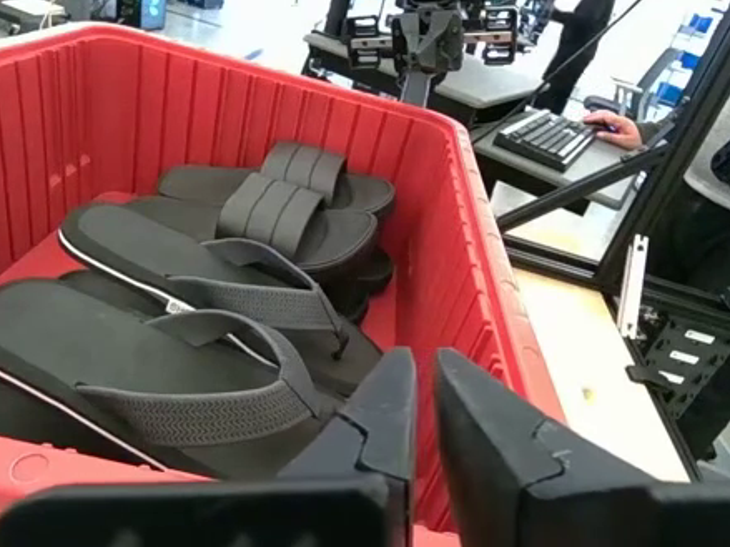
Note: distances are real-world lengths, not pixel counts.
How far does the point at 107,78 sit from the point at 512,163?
29.92 inches

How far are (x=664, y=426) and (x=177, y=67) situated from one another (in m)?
0.676

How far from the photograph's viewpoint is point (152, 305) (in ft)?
1.306

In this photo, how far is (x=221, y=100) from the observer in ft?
2.048

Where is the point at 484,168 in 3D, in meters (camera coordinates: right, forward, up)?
(0.250, 1.117, 0.219)

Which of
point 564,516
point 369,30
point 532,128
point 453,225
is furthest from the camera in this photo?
point 532,128

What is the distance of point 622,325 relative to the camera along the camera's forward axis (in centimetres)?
74.3

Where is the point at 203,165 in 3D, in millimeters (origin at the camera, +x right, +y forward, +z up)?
(-197, 661, 132)

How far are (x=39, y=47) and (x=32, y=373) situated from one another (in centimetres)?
36.1

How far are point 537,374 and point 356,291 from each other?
326 mm

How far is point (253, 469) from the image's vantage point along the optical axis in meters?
0.328

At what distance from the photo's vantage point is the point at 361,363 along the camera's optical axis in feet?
1.407

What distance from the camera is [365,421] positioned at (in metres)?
0.073

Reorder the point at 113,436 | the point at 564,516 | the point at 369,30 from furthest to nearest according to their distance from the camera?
the point at 369,30
the point at 113,436
the point at 564,516

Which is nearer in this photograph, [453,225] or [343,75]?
[453,225]

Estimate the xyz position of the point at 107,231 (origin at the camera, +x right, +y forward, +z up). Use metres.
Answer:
(-0.200, 0.421, 0.032)

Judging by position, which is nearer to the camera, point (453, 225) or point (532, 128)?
point (453, 225)

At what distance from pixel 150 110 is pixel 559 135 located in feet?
3.158

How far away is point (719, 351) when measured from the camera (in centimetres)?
84.4

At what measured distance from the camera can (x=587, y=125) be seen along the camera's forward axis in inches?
57.37

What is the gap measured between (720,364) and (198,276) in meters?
0.841

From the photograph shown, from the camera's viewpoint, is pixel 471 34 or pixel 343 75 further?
pixel 343 75

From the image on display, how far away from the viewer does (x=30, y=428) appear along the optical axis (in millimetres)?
327
